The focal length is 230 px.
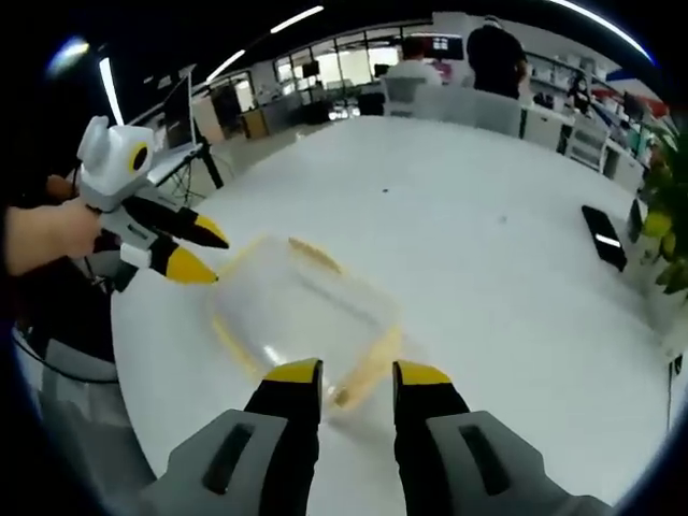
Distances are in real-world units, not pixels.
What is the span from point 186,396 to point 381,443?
22.3cm

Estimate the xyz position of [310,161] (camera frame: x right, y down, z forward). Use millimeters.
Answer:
(-114, -266, 555)

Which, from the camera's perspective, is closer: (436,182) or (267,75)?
(436,182)

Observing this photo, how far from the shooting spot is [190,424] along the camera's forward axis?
15.6 cm

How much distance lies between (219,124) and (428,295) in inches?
233.40

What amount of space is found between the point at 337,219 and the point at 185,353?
297 mm

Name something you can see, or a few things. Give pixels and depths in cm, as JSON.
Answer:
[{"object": "container", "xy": [301, 306], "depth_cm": 25.0}]

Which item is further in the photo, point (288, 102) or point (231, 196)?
point (288, 102)

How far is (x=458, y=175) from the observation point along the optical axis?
398 mm

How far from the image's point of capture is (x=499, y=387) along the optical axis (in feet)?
0.499

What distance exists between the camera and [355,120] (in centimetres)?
85.5

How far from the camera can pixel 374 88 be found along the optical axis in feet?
11.212

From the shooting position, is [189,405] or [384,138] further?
[384,138]

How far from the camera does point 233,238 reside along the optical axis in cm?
37.0

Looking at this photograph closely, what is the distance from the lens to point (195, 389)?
0.187 meters

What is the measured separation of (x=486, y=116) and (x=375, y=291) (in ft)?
2.737

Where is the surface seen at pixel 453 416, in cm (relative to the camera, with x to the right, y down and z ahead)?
(3.4, 5.2, 5.9)

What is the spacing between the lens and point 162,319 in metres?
0.264
